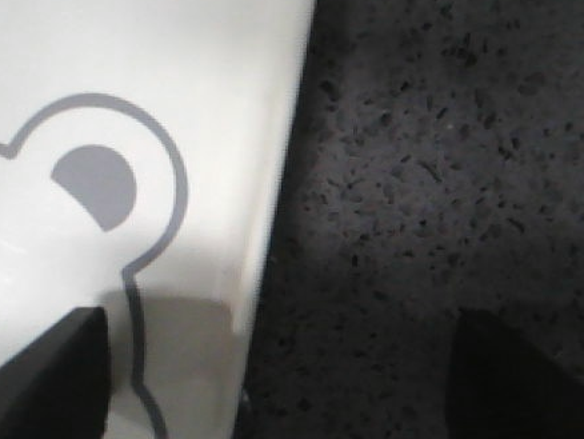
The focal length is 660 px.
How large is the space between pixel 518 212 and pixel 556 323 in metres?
0.021

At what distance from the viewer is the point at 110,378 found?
121 millimetres

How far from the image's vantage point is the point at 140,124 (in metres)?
0.116

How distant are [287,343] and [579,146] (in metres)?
0.062

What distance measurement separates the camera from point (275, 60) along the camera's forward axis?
0.113 meters

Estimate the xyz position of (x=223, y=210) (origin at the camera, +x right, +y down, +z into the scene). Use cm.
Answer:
(-1.2, -0.2, 11.7)

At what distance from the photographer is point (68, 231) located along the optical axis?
0.119 meters

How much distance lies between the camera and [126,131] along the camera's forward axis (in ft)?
0.381

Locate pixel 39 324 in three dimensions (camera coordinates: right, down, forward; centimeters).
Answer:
(-4.6, 1.9, 12.1)

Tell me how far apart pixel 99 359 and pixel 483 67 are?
0.273 ft

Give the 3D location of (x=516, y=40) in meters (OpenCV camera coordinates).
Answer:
(0.039, -0.031, 0.114)

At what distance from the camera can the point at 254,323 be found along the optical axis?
0.402 ft

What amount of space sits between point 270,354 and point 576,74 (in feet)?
0.241

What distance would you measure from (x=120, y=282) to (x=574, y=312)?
8.1cm

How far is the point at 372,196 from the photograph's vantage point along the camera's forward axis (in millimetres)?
119

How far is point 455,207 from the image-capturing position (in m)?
0.118

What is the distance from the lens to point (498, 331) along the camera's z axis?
10.9 cm
